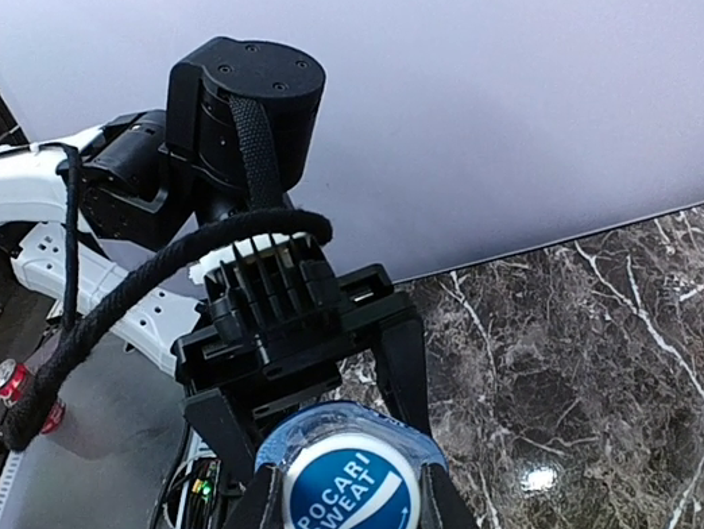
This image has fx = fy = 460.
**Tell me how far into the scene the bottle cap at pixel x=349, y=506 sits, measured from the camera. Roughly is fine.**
85 millimetres.

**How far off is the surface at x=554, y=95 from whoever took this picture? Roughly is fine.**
459 millimetres.

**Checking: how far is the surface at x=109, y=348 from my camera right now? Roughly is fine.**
663 millimetres.

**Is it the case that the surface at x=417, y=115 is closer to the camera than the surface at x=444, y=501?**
No.

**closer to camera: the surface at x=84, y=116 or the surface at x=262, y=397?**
The surface at x=262, y=397.

